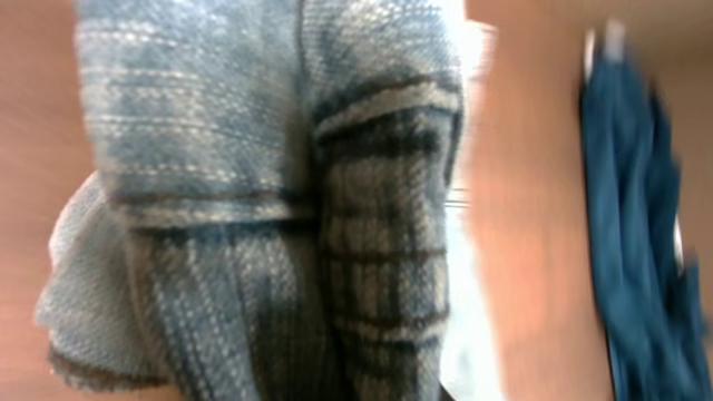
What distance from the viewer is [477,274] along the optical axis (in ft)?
0.947

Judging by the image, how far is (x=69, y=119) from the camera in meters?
0.136

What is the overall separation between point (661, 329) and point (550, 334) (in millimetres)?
221

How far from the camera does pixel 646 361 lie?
45.4 centimetres

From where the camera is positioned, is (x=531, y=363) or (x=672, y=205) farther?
(x=672, y=205)

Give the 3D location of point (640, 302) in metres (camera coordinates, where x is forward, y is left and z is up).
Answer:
(0.450, -0.355, -0.127)

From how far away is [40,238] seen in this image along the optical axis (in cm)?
12.7

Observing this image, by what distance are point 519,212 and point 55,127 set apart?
341 mm

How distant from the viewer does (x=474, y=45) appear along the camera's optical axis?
32.1 cm

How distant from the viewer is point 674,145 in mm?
621

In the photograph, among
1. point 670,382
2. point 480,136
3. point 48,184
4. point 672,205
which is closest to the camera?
point 48,184

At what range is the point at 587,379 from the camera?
40.4 cm

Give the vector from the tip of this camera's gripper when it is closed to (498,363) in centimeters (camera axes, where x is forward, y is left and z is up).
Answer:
(20.0, -11.7, -10.0)

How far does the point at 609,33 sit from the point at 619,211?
0.910 ft

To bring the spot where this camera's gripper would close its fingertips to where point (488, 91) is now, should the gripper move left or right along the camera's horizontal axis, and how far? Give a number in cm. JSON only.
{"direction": "right", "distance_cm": 12.0}

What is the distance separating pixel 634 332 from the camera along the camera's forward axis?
0.442 metres

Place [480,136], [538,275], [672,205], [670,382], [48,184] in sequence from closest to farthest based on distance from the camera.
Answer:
[48,184] → [480,136] → [538,275] → [670,382] → [672,205]

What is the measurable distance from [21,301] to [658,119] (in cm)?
76.1

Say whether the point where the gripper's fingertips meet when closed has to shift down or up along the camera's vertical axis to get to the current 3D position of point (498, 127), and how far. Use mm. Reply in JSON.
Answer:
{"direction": "up", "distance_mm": 102}

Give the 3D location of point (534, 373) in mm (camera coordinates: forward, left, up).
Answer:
(330, -162, -159)

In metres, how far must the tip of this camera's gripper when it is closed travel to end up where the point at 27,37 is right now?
0.156

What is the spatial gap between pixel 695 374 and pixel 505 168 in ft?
1.393

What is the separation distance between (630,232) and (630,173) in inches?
3.14

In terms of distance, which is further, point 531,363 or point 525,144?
point 525,144

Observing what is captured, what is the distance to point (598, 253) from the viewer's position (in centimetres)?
44.2

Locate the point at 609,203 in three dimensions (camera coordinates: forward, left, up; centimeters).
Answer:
(45.0, -31.7, -0.2)

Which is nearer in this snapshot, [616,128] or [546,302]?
[546,302]
